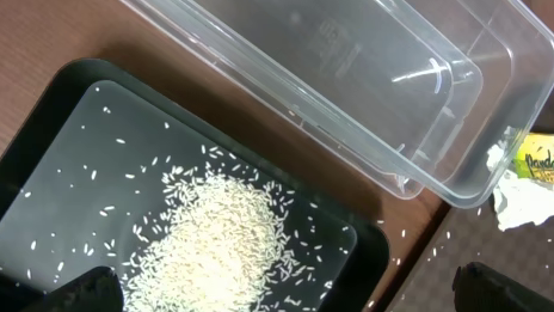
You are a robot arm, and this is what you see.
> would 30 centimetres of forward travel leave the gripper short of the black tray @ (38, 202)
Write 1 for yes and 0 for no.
0
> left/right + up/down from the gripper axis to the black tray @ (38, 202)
left 17.3 centimetres, down 8.2 centimetres
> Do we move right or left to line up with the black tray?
left
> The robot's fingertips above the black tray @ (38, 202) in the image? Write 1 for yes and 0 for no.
0
